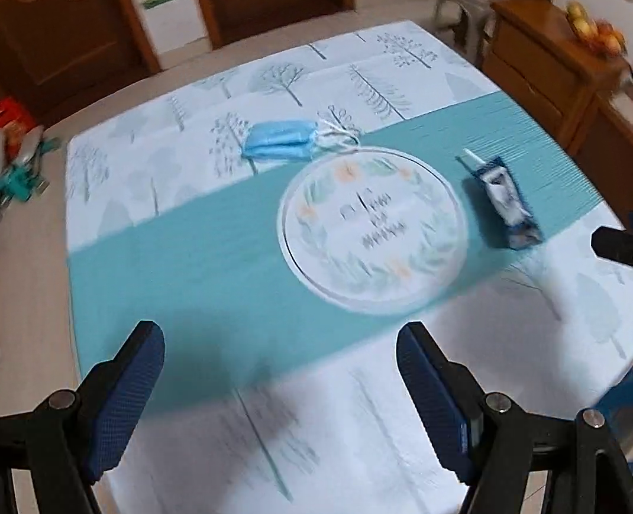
How far away from the viewer does the point at column 136, row 474 sit?
26.7 cm.
Work out how much farther the point at column 213, row 56 lies from the camera than the point at column 515, row 91 does.
46.4 cm.
Measured from the camera, is the point at column 558, row 35 farther than the point at column 132, row 378? Reply YES or NO.
YES.
please estimate depth for the point at column 273, row 329
33.1 cm.
Give me the depth of the point at column 28, row 284.
107.4 cm.
So how far is the point at column 515, row 91 from the point at column 273, row 329?
137.6 cm.
